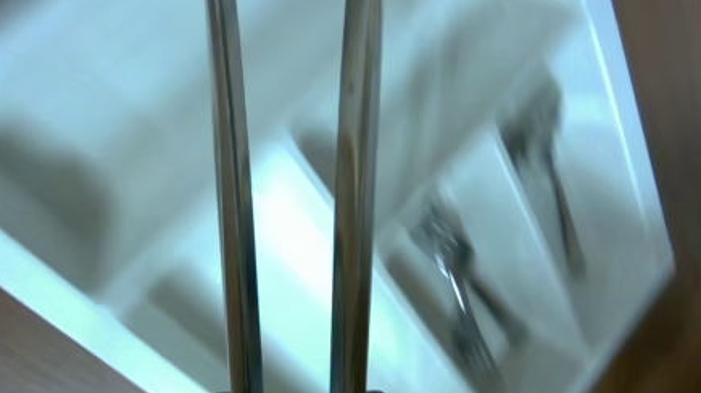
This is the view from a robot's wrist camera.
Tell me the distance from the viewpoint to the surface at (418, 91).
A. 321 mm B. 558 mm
A. 321 mm
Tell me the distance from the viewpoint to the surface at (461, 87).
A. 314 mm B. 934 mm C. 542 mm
A. 314 mm
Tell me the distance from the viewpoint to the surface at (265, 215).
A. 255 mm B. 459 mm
A. 255 mm
